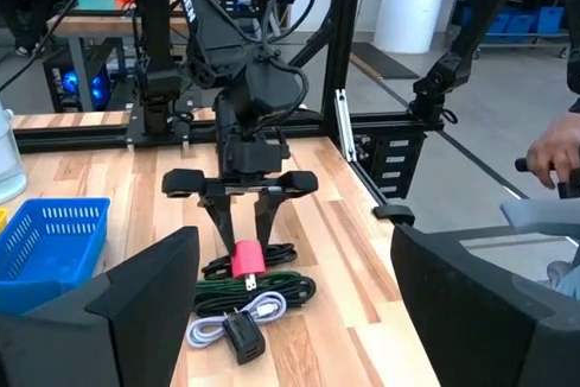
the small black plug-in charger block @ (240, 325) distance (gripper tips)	31.9 cm
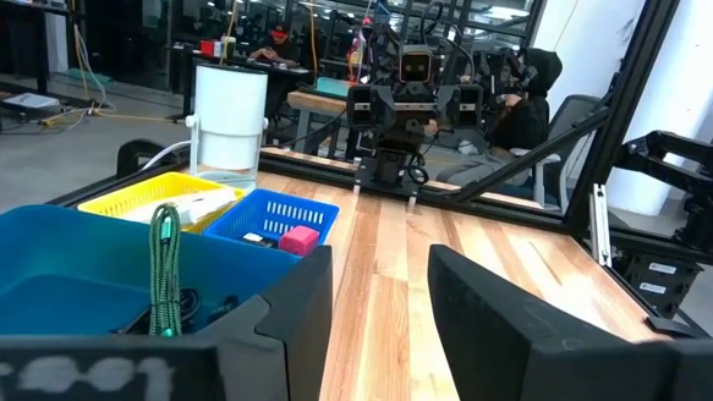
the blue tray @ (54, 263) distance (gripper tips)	38.7 cm
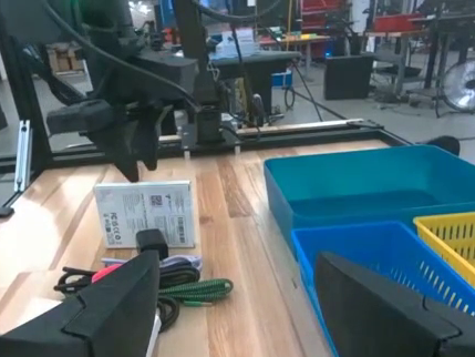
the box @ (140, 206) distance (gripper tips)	34.0 cm
